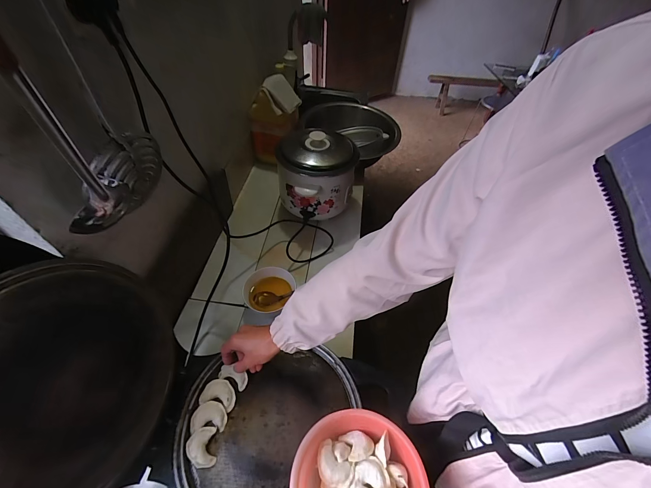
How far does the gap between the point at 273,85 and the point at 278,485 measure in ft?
3.898

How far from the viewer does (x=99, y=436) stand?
39.9cm

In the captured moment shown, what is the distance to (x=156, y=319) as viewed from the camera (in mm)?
513

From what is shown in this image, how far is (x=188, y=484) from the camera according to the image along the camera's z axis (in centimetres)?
47.0

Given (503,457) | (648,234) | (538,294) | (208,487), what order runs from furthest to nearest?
(208,487)
(503,457)
(538,294)
(648,234)

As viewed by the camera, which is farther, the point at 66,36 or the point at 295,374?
the point at 295,374

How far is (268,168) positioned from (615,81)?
1.057 m

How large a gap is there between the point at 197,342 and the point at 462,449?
0.565 metres

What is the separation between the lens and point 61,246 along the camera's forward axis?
16.35 inches

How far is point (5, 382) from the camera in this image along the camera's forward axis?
317 millimetres

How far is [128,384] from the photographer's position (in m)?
0.448

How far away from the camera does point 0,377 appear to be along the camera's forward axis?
314mm

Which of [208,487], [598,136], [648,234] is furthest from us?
[208,487]

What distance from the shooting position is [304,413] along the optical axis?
1.805 feet

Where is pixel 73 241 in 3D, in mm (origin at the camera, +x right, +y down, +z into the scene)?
(-374, -4, 430)

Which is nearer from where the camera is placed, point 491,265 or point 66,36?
point 491,265

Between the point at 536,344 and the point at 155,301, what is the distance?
55.4 centimetres

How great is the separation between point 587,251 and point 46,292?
0.554 meters

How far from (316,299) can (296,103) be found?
3.003ft

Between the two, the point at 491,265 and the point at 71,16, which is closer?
the point at 491,265

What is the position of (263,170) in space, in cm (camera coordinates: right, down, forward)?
(-23.9, -28.4, 111.5)

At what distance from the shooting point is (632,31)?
169 millimetres

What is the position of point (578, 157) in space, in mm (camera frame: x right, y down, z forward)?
(163, -56, 187)
